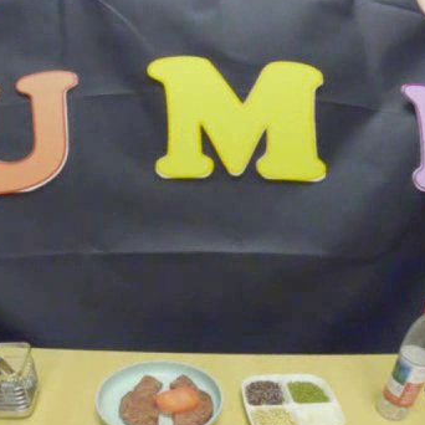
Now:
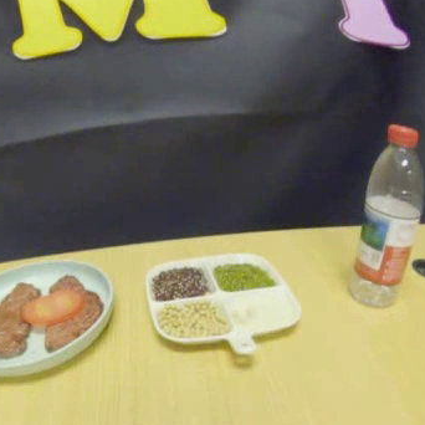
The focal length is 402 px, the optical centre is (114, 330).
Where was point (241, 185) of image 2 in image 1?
[308, 310]
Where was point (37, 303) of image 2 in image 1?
[165, 395]
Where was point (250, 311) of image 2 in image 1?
[311, 417]
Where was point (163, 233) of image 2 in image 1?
[245, 345]
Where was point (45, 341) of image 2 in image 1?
[173, 423]
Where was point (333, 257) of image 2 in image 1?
[369, 382]
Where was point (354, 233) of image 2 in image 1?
[387, 367]
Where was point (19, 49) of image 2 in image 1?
[161, 167]
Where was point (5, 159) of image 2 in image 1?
[134, 264]
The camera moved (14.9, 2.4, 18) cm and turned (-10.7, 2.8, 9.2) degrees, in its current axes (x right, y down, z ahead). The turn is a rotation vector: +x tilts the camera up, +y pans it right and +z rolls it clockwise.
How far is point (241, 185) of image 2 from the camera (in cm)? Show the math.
Match in image 1: (308, 310)
Lens distortion: too large to triangulate
Depth ≈ 64.8 cm
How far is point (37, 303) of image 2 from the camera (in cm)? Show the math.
Match in image 1: (165, 395)
Lens distortion: too large to triangulate
Depth ≈ 45.5 cm
